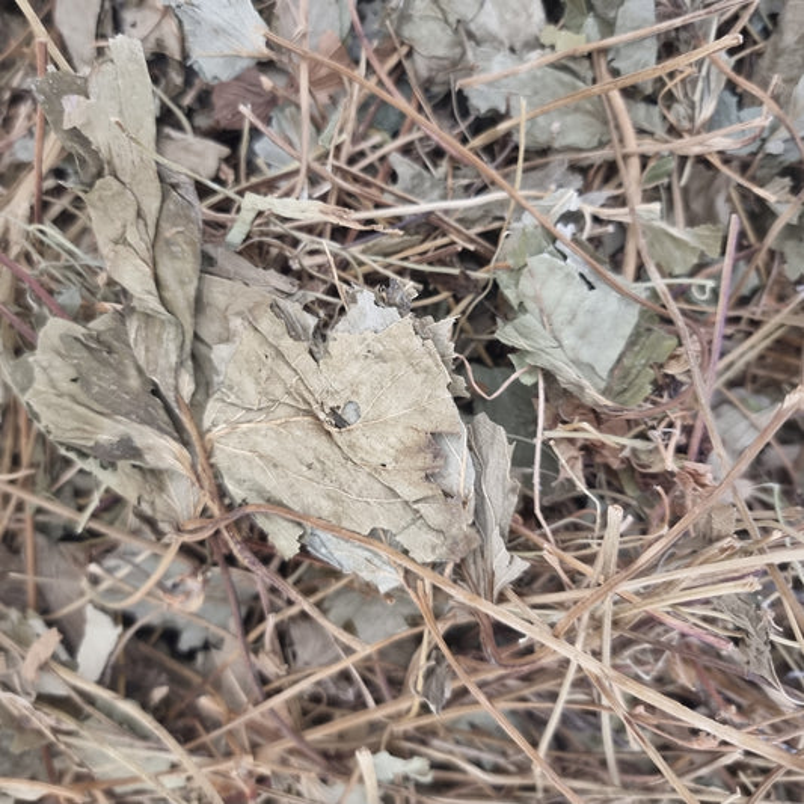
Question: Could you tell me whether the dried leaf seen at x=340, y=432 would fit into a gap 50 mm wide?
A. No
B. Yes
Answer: B.

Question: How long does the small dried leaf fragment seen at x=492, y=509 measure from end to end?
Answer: 19 mm

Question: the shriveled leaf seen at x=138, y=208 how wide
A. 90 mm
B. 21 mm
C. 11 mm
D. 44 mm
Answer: C.

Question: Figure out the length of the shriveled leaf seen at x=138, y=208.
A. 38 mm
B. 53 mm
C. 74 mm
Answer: A.

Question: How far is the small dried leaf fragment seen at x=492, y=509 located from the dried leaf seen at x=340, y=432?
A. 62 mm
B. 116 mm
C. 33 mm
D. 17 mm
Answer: D.

